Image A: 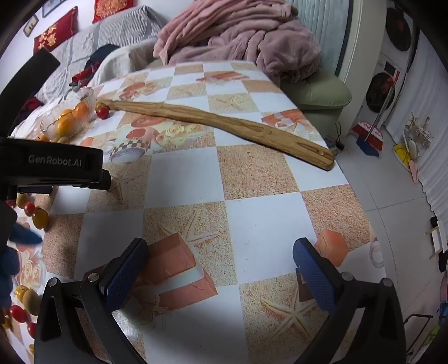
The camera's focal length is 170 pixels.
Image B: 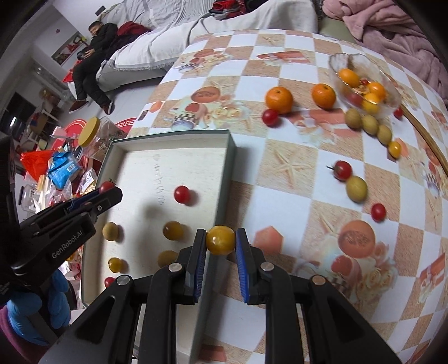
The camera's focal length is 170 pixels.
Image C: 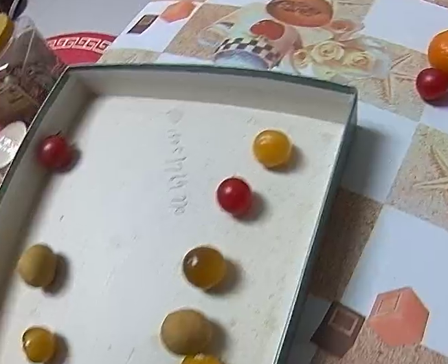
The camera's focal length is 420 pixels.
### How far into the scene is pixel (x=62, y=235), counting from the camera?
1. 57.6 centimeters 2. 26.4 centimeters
2

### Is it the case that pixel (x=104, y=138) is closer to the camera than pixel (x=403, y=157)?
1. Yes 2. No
2

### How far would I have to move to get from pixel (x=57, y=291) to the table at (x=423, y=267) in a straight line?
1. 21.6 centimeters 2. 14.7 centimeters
1

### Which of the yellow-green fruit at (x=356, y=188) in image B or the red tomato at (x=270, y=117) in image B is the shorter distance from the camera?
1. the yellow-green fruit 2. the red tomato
1

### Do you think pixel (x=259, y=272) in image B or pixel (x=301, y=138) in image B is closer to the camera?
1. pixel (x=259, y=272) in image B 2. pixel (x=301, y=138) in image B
1

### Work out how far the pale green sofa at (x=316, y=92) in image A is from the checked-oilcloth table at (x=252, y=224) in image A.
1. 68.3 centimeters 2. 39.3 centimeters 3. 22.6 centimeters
1

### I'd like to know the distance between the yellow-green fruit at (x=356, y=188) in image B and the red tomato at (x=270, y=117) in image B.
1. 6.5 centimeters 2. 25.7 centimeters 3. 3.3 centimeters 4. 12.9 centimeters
4

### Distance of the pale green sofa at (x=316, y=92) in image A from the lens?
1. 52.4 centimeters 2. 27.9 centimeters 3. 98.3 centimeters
1

